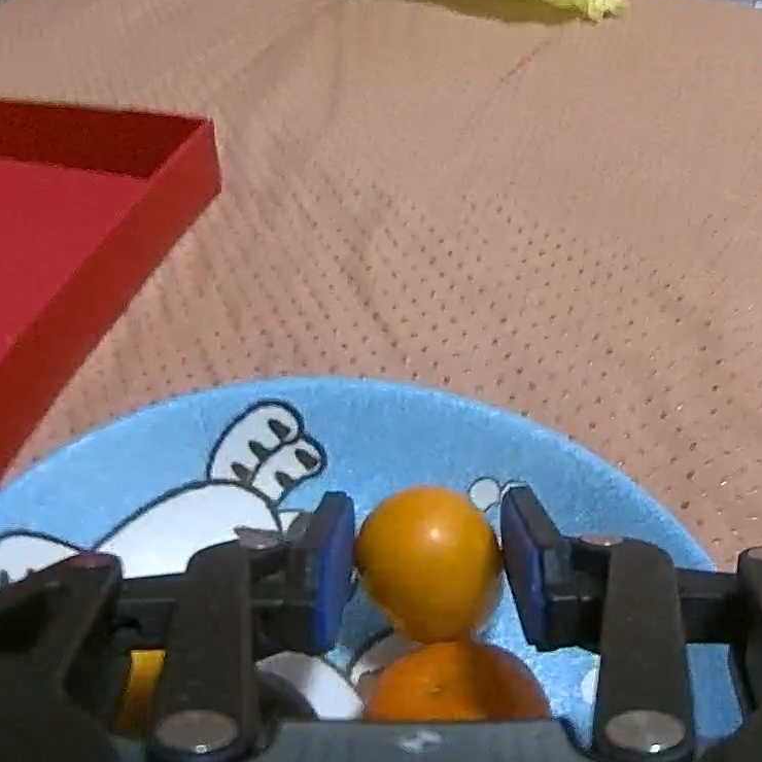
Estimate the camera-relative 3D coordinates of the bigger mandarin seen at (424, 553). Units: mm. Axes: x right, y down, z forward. (0, 40, 131)
